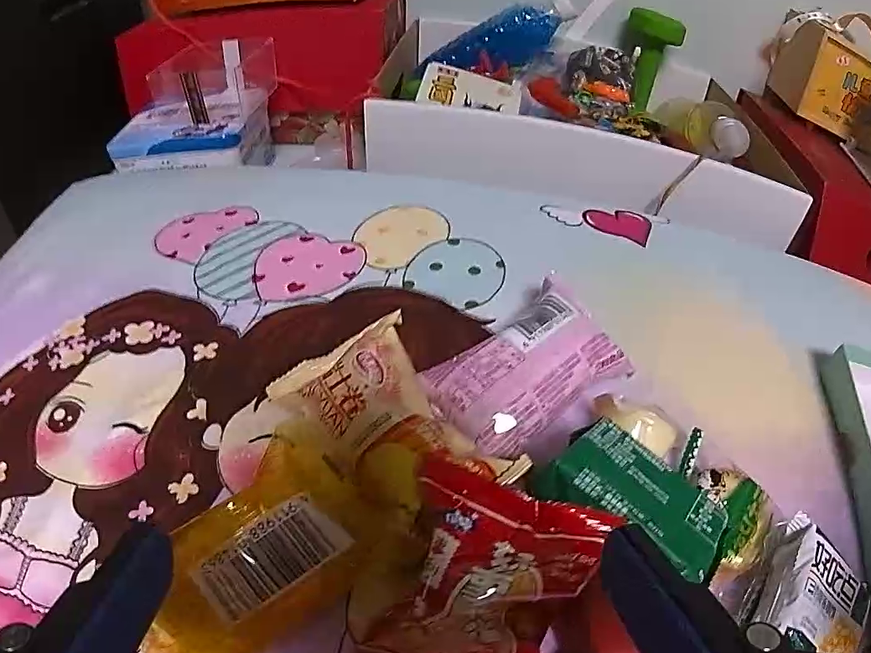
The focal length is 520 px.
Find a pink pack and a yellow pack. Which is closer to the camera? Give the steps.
Pink pack: at (532, 358), depth ≈ 21.4 cm
Yellow pack: at (251, 564), depth ≈ 15.4 cm
Comparison: 15.4 < 21.4
Closer: yellow pack
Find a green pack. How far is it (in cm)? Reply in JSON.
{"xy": [633, 485], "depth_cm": 16.5}
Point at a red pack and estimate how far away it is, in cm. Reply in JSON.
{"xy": [483, 610], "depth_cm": 14.2}
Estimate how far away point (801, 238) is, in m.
0.382
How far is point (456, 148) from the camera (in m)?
0.380
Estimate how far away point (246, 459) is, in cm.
21.9
